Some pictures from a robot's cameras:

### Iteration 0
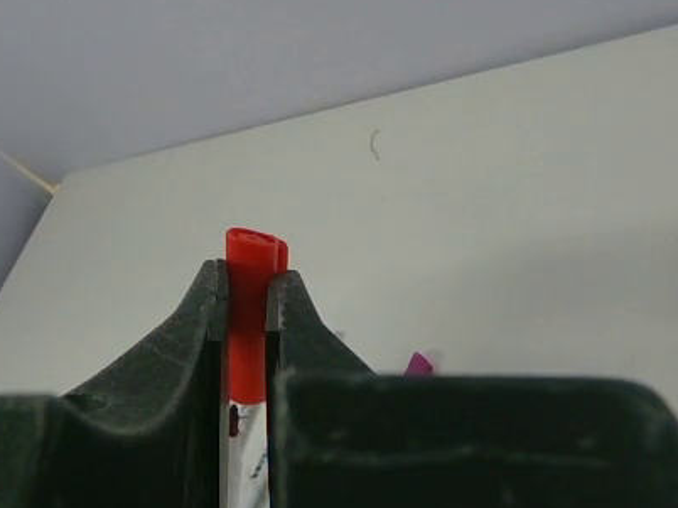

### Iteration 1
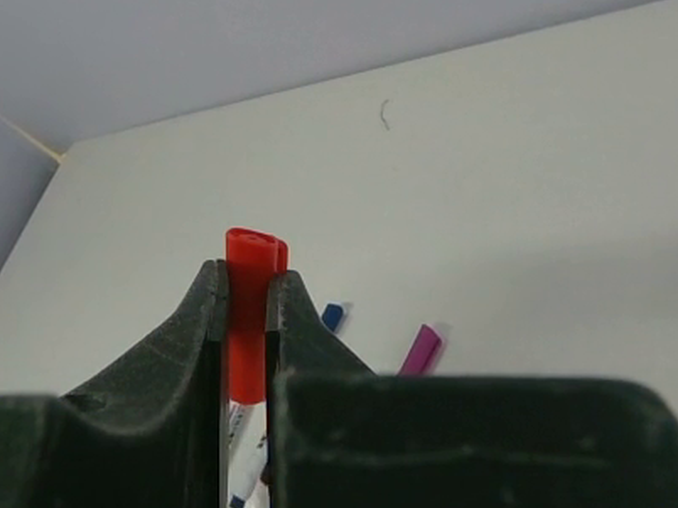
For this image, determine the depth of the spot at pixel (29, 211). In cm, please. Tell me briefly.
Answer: The spot at pixel (29, 211) sits 84.2 cm from the camera.
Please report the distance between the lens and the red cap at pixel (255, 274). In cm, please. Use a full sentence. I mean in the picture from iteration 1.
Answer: Seen from the camera, the red cap at pixel (255, 274) lies at a depth of 14.5 cm.
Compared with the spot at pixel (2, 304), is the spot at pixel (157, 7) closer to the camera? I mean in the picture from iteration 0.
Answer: Yes
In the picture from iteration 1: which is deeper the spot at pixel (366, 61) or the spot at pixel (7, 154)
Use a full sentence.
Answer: Between the spot at pixel (366, 61) and the spot at pixel (7, 154), the object deeper in the scene is the spot at pixel (7, 154).
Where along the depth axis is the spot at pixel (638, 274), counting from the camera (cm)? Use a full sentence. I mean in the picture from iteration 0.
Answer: The distance from the camera to the spot at pixel (638, 274) is 37.3 cm.
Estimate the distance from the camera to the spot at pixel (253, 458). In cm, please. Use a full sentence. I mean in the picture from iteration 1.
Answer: The distance between the lens and the spot at pixel (253, 458) is 42.2 cm.
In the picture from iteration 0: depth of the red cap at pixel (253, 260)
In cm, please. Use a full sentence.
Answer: Relative to the camera, the red cap at pixel (253, 260) sits at a depth of 14.5 cm.
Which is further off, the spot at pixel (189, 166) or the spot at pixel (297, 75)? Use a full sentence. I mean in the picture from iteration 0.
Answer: Comparing the spot at pixel (297, 75) and the spot at pixel (189, 166), the more distant object is the spot at pixel (189, 166).
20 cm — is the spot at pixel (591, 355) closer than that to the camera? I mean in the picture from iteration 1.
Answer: No
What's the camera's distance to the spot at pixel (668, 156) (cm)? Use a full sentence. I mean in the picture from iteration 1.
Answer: The distance from the camera to the spot at pixel (668, 156) is 38.5 cm.
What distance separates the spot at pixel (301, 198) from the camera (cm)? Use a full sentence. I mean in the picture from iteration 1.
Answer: Seen from the camera, the spot at pixel (301, 198) lies at a depth of 53.1 cm.
